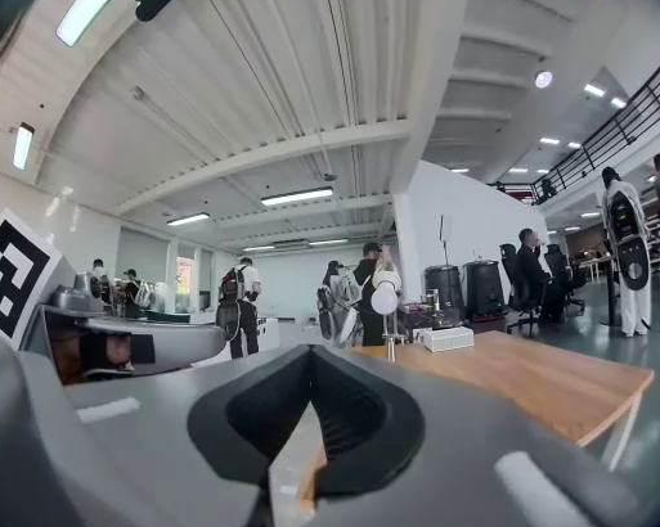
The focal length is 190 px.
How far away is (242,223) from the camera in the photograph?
14.489 feet

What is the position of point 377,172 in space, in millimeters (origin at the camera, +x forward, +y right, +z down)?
(3122, 841, -1561)

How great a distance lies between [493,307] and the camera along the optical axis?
2.989m

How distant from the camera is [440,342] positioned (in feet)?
3.198

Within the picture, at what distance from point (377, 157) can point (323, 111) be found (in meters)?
1.209

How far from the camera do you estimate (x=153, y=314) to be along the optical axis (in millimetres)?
3552

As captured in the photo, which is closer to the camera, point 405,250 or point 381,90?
point 381,90

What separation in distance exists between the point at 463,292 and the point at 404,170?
263.8 cm

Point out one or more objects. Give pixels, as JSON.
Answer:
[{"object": "lamp", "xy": [385, 302]}]

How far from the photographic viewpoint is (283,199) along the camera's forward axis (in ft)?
9.965

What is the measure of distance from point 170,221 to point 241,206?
1.632 m

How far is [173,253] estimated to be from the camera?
4.290 meters

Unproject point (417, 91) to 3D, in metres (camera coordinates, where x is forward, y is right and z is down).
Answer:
(1.390, 0.871, -1.625)

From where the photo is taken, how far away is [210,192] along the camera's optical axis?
10.287 feet

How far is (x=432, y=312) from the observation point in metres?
1.751

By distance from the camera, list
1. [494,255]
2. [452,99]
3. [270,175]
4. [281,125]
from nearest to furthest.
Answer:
[281,125] → [270,175] → [494,255] → [452,99]

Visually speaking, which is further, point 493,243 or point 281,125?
point 493,243

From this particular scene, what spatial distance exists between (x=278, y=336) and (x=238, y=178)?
121.11 inches
